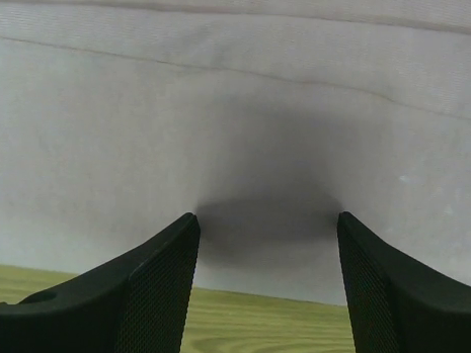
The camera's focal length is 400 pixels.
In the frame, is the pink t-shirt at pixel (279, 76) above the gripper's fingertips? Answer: yes
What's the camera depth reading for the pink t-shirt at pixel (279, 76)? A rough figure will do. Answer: 134 mm
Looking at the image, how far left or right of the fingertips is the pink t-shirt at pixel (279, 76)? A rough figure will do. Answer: 5 mm right
